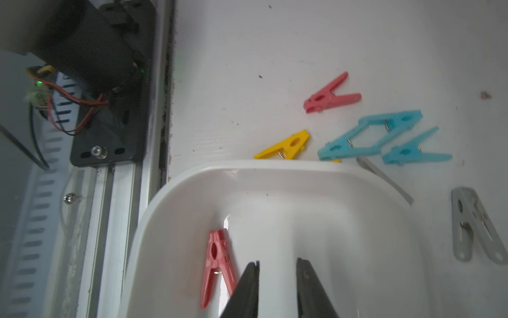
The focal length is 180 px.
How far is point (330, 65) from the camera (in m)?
0.19
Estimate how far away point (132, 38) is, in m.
0.20
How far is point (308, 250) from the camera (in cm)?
14.9
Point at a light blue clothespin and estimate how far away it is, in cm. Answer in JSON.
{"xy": [397, 122], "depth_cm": 16.7}
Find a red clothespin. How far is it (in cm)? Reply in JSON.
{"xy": [217, 254], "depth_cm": 14.6}
